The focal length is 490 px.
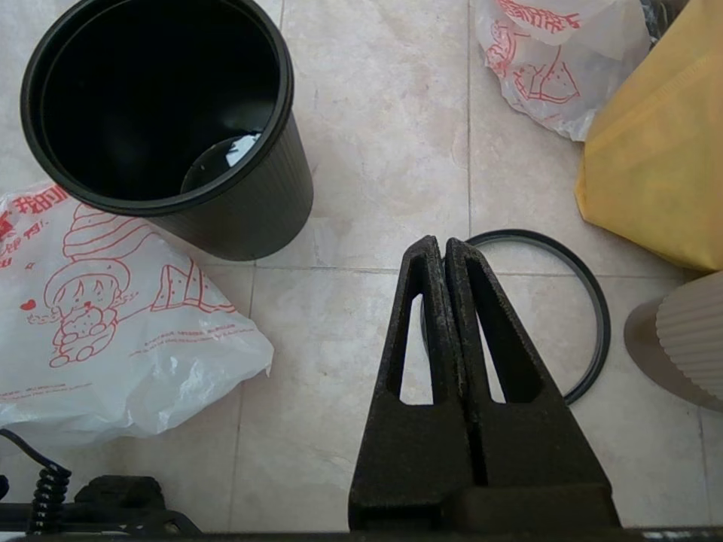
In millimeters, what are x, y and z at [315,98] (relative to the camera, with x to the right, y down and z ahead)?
(-68, -259, 737)

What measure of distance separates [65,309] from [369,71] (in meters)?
0.520

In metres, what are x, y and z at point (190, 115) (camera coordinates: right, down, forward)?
(-0.230, -0.210, 0.672)

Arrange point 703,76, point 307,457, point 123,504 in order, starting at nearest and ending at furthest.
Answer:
point 703,76, point 123,504, point 307,457

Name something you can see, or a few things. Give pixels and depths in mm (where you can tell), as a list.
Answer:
- floor [373,112]: 725 mm
- hoop [596,299]

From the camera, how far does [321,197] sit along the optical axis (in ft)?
2.317

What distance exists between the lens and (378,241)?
0.686 m

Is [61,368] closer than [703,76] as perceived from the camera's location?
No

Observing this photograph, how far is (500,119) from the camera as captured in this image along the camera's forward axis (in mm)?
706

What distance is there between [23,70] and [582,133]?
846mm

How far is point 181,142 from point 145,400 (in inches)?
13.99

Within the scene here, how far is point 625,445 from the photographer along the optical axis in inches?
23.69

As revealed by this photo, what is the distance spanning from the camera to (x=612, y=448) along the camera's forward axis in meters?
0.602

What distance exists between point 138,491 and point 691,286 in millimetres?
662

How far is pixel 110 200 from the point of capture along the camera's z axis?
43.7cm

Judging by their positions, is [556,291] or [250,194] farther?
[556,291]

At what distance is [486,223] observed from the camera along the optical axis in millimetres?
677

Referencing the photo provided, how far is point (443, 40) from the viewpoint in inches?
29.09
